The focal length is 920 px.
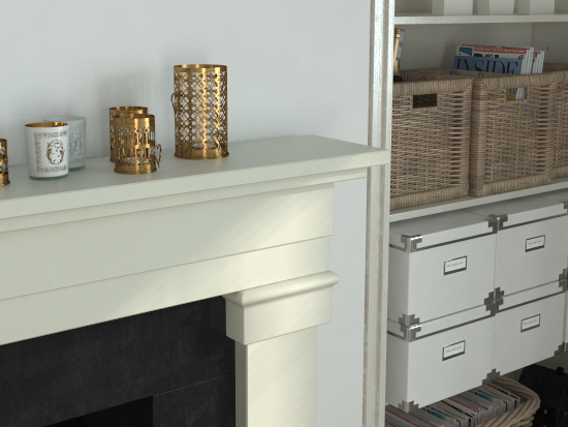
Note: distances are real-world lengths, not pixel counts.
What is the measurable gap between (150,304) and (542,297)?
1.14 meters

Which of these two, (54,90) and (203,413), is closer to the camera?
(54,90)

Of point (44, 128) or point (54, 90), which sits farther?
point (54, 90)

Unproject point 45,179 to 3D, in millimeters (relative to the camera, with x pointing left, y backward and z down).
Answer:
(319, -1235, -46)

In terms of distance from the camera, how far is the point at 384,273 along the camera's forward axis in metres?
1.85

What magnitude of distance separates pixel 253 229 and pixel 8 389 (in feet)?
1.38

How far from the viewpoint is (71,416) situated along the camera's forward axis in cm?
137

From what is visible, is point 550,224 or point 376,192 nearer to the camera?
point 376,192

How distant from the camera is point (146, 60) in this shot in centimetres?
145

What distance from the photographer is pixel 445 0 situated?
6.59ft

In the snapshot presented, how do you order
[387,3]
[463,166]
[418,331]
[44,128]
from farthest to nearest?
[463,166], [418,331], [387,3], [44,128]

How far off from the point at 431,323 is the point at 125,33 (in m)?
0.91

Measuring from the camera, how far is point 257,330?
58.1 inches

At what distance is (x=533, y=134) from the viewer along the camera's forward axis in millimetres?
2170

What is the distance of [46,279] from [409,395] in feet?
3.10

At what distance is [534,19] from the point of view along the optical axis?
2.06m

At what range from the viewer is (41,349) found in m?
1.32

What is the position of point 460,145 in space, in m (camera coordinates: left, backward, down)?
(-0.40, -2.04, -0.15)

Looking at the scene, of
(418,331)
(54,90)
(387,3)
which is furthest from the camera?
(418,331)

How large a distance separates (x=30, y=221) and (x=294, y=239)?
1.50 feet

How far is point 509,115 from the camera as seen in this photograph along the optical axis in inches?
82.7

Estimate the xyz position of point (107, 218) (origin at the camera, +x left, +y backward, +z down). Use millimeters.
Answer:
(243, -1273, 7)

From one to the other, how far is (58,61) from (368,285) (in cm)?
78
